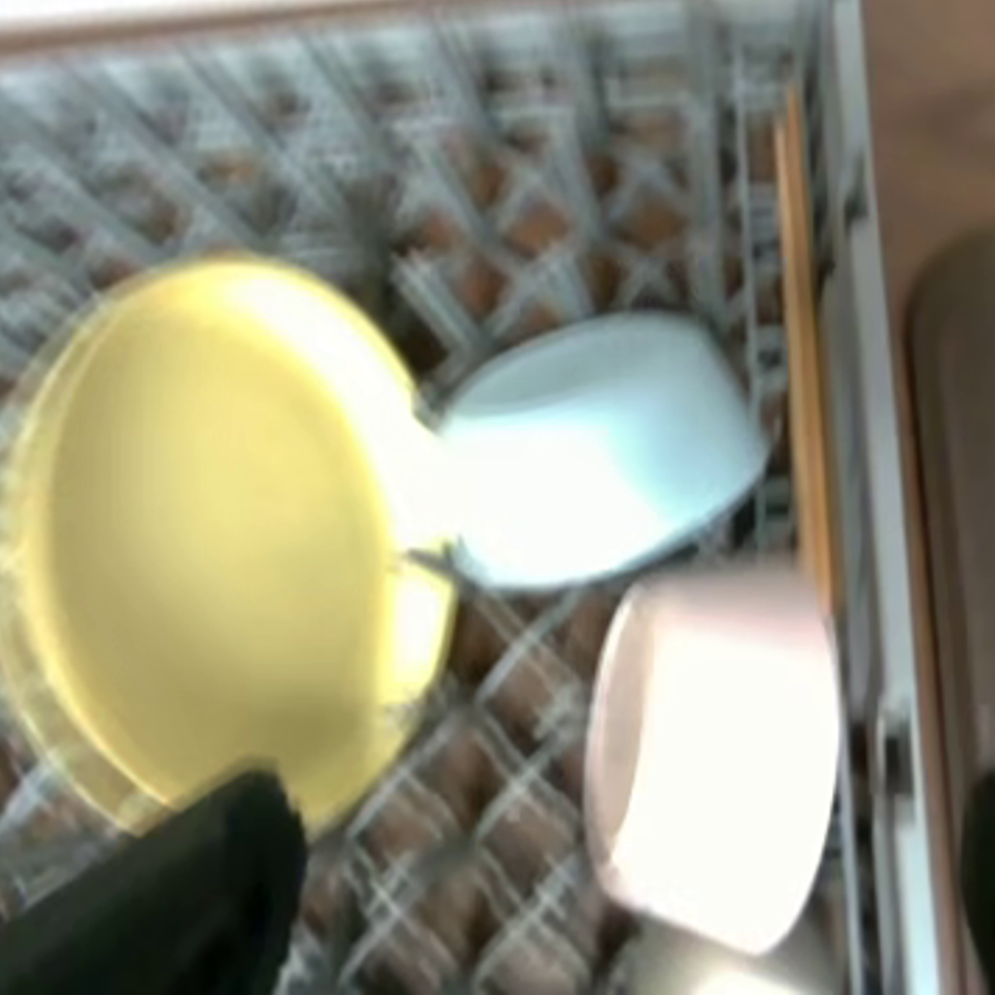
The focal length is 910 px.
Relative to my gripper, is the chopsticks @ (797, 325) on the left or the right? Right.
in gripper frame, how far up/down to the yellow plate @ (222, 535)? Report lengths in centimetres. 7.3 cm down.
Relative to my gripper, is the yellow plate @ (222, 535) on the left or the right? Left.
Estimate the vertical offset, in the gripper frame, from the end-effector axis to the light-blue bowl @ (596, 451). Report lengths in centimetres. 3.8 cm down.
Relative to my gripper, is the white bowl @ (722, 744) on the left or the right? Right.
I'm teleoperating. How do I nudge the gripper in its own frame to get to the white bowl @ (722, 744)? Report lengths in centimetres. 2.9 cm right, then 9.6 cm down, then 11.8 cm forward.
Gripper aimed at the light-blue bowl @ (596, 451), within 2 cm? No.
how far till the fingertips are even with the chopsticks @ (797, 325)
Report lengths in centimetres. 25.9 cm.
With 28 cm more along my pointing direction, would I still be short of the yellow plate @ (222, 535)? No.
